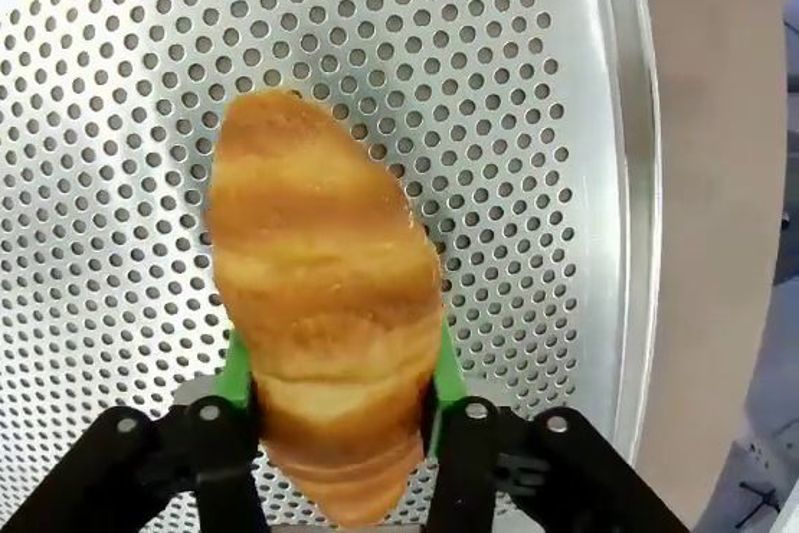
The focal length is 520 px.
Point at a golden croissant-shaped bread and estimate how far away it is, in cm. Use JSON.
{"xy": [327, 272], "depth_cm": 10.8}
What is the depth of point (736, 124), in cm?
15.5
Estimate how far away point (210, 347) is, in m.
0.171
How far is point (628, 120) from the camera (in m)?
0.149
